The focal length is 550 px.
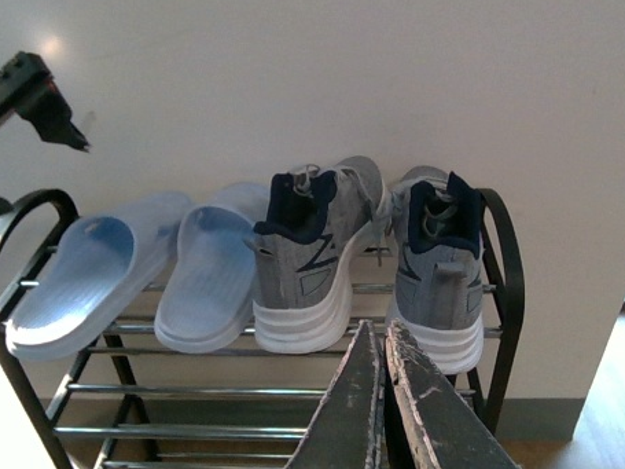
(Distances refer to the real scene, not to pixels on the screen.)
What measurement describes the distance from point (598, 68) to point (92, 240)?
1.761 ft

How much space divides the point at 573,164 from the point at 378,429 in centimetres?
61.5

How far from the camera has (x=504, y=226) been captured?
0.479 m

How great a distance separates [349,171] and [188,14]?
0.228 meters

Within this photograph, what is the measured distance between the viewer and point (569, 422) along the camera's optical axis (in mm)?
934

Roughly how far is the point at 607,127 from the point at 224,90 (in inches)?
16.48

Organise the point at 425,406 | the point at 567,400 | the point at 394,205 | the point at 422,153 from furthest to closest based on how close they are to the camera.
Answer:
the point at 567,400 → the point at 422,153 → the point at 394,205 → the point at 425,406

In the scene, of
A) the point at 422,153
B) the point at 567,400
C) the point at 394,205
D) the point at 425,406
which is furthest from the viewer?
the point at 567,400

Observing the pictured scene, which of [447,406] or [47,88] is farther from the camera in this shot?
[47,88]

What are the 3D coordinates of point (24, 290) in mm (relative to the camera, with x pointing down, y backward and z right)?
(57, -569, -293)

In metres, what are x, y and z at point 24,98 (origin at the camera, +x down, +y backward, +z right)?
(-0.094, -0.380, -0.198)

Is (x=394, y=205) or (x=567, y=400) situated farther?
(x=567, y=400)

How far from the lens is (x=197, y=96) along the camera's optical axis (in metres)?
0.596

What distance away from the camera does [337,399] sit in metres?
0.076

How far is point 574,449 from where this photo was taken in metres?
0.964

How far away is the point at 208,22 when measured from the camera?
0.547 m

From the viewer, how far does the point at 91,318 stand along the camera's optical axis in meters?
0.466

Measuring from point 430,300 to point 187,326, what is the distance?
8.18 inches

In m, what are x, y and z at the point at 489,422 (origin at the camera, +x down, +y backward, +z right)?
(0.191, -0.552, 0.180)

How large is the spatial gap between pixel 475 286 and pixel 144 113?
1.348ft

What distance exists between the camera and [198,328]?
0.470 metres

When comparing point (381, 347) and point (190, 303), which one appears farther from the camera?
point (190, 303)

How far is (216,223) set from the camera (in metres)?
0.577
